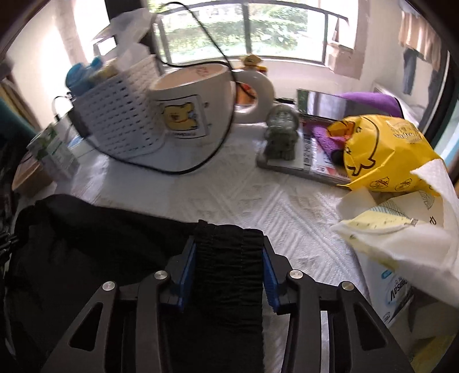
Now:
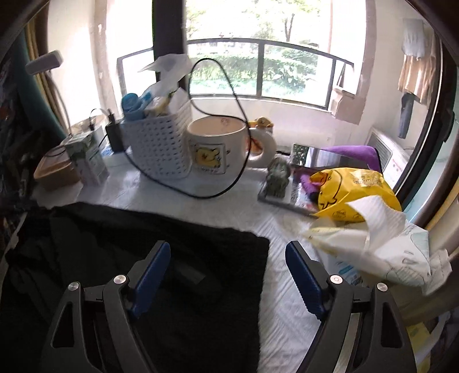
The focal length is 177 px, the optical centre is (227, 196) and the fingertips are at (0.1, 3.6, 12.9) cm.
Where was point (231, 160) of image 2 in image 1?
[213, 116]
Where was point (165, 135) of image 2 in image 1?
[121, 100]
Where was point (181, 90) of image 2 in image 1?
[138, 45]
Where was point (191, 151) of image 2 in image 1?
[159, 114]
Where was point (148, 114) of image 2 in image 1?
[95, 81]
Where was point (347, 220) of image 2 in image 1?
[386, 192]
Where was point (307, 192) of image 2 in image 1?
[326, 151]
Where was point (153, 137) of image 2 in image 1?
[107, 107]
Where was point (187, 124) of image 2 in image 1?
[151, 82]
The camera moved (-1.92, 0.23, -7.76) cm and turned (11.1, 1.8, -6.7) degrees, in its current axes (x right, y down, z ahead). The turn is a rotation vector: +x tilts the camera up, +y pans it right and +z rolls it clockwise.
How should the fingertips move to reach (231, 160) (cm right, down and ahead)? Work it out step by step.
In image 1: (213, 116)
Lens distortion: small
Without the rotation = (213, 116) rotated by (-11.1, -1.8, 6.7) degrees = (215, 153)
Parallax in x = 215 - 231 = -16 px
Pixels from centre = 215 - 227 = -12 px
Depth = (focal length · move right - pixels from centre · move ahead) / parallax = (177 · (-1.92) - (-12) · (-7.76)) / (-16) = (-339.84 - 93.12) / (-16) = -432.96 / (-16) = 27.1 cm
Right of the camera ≈ 0.6 cm
Down from the camera ≈ -5.7 cm
Offset = (right, down, depth) - fingertips = (0.6, -5.7, 27.1) - (0.1, 3.6, 12.9) = (0.5, -9.3, 14.2) cm
Would closing now pinch that exact spot? no
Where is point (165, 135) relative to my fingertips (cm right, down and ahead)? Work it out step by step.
In image 1: (121, 100)
Lens distortion: too large to triangulate
Depth by eye ≈ 23.7 cm
Right of the camera ≈ -9.1 cm
Down from the camera ≈ -9.0 cm
Offset = (right, down, depth) - fingertips = (-9.1, -9.0, 23.7) - (0.1, 3.6, 12.9) = (-9.2, -12.6, 10.8) cm
Would closing now pinch that exact spot? no
